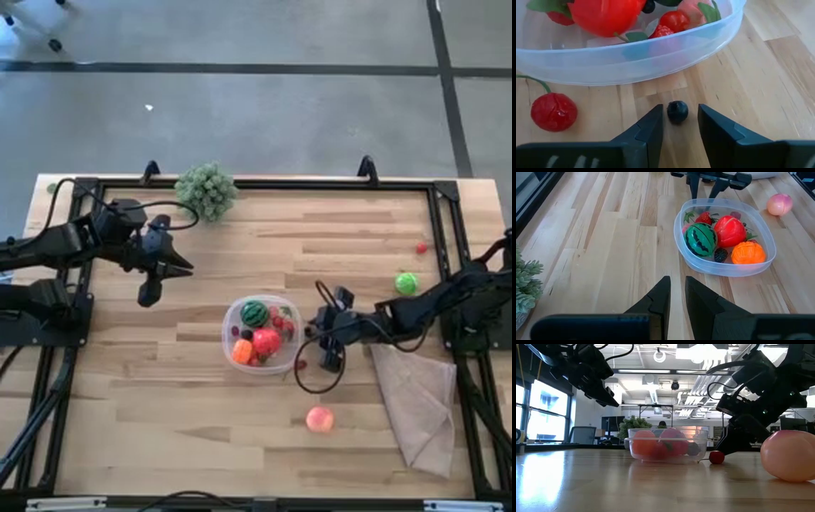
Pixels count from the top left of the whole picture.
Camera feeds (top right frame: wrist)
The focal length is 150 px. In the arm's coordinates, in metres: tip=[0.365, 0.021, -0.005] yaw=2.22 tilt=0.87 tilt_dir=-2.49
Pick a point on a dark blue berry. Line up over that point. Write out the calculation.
Dark blue berry: at (678, 112)
Spot straight below the gripper: (682, 110)
Gap right in the picture ≈ -0.003 m
Gap up in the picture ≈ -0.002 m
Picture right, in the arm's axes = (cos(yaw), sin(yaw)) = (cos(2.22), sin(2.22)) = (-0.605, 0.797)
Picture up, in the arm's axes = (-sin(yaw), cos(yaw)) = (-0.797, -0.605)
Move = gap right × picture right + gap up × picture up = -0.003 × (-0.605, 0.797) + (-0.002) × (-0.797, -0.605) = (0.003, -0.001) m
New position = tip + move = (0.365, 0.021) + (0.003, -0.001) = (0.368, 0.020) m
Distance to move = √(0.003² + (-0.001)²) = 0.003 m
Lined up to begin with (within 0.02 m)? 0.003 < 0.02, so yes
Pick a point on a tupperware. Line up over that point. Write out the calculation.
Tupperware: at (655, 55)
Spot straight below the gripper: (682, 110)
Gap right in the picture ≈ -0.017 m
Gap up in the picture ≈ 0.016 m
Picture right, in the arm's axes = (cos(yaw), sin(yaw)) = (cos(2.22), sin(2.22)) = (-0.605, 0.797)
Picture up, in the arm's axes = (-sin(yaw), cos(yaw)) = (-0.797, -0.605)
Move = gap right × picture right + gap up × picture up = -0.017 × (-0.605, 0.797) + 0.016 × (-0.797, -0.605) = (-0.002, -0.023) m
New position = tip + move = (0.365, 0.021) + (-0.002, -0.023) = (0.363, -0.002) m
Distance to move = √((-0.002)² + (-0.023)²) = 0.023 m
Lined up to begin with (within 0.02 m)? 0.023 ≥ 0.02, so no
